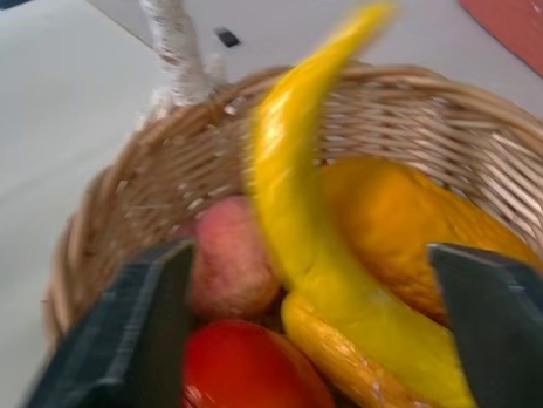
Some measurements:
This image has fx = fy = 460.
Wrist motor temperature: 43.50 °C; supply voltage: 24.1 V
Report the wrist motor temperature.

43.50 °C

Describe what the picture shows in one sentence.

A gripper's two dark fingers reach into a wicker basket holding a curved yellow banana-like item, a red shiny fruit, a pinkish peach-like fruit and orange-yellow bumpy items.

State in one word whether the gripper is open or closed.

Open

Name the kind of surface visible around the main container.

A pale, whitish-grey surface

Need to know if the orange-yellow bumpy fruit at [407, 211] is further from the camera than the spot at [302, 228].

Yes

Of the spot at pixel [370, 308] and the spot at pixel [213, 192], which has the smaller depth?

spot at pixel [370, 308]

